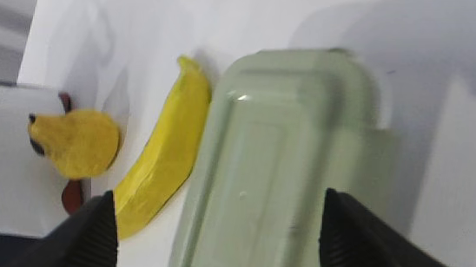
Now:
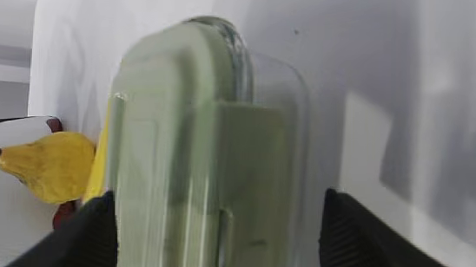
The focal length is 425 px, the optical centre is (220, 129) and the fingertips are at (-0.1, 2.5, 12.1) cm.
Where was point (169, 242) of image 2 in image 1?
[296, 230]
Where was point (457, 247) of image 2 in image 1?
out of view
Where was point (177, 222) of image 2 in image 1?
[307, 215]
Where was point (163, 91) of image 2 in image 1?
[301, 105]
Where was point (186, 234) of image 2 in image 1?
[313, 226]
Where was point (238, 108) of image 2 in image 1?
[376, 132]
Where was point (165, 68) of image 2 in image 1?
[304, 87]
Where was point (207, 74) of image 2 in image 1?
[355, 100]
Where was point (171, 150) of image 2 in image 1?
[308, 155]
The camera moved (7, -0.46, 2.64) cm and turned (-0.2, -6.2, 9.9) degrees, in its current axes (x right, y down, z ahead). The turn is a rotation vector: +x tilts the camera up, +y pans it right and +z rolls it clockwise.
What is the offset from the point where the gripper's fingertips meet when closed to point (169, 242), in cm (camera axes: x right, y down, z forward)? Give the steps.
Same point in image 1: (296, 230)
Lens distortion: small
Without the rotation = (296, 230) rotated by (0.2, 6.2, -9.9) degrees = (361, 212)
Parallax in x = 361 − 169 = 192 px
Pixels from centre = 361 − 220 = 141 px
Depth = (focal length × move right − pixels from centre × move ahead) ÷ parallax = (425 × 7 − 141 × 2.64) ÷ 192 = (2975 − 372.24) ÷ 192 = 2602.76 ÷ 192 = 13.6 cm
Right of the camera = (x − centre x) × depth ÷ focal length = (169 − 220) × 13.6 ÷ 425 = -1.6 cm
Down from the camera = (y − centre y) × depth ÷ focal length = (242 − 129) × 13.6 ÷ 425 = 3.6 cm
From the fingertips = (right, down, depth) − fingertips = (-1.6, 3.6, 13.6) − (-0.1, 2.5, 12.1) = (-1.5, 1.1, 1.5) cm
Between the fingers? maybe
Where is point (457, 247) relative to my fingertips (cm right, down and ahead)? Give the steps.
Same point in image 1: out of view, so can't triangulate
Depth by eye ≈ 11.8 cm
Right of the camera = (x − centre x) × depth ÷ focal length = (457 − 220) × 11.8 ÷ 425 = 6.6 cm
Down from the camera = (y − centre y) × depth ÷ focal length = (247 − 129) × 11.8 ÷ 425 = 3.3 cm
From the fingertips = (right, down, depth) − fingertips = (6.6, 3.3, 11.8) − (-0.1, 2.5, 12.1) = (6.7, 0.8, -0.3) cm
Between the fingers? no
